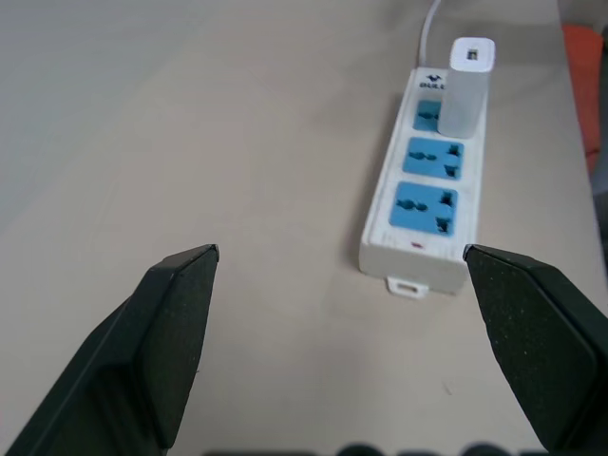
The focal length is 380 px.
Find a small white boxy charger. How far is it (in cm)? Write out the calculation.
Location: (471, 56)
Opposite edges: (457, 137), (476, 37)
Apparent span = sqrt((476 - 457)^2 + (137 - 37)^2) = 102 px
Physical span ≈ 5.7 cm
Depth = focal length * physical span / apparent span = 380 * 5.7 / 102 = 21.2 cm
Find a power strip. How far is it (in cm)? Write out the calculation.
Location: (421, 223)
Opposite edges: (381, 173), (480, 195)
Apparent span = sqrt((480 - 381)^2 + (195 - 173)^2) = 101 px
Physical span ≈ 5.6 cm
Depth = focal length * physical span / apparent span = 380 * 5.6 / 101 = 21.1 cm
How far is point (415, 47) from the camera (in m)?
0.37
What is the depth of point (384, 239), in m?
0.20
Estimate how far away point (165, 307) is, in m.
0.07
